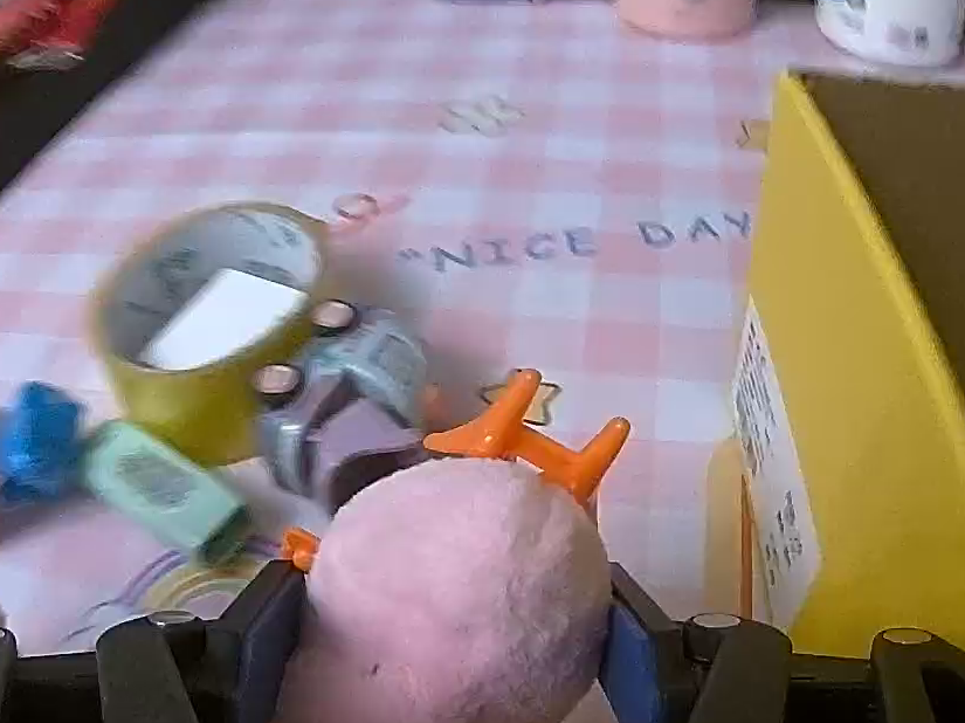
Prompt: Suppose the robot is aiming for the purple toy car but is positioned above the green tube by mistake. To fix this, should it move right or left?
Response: right

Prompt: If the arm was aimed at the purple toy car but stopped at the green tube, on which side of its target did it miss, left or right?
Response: left

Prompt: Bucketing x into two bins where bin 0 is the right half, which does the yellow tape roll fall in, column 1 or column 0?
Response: column 1

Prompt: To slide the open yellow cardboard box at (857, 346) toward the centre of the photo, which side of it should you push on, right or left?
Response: right

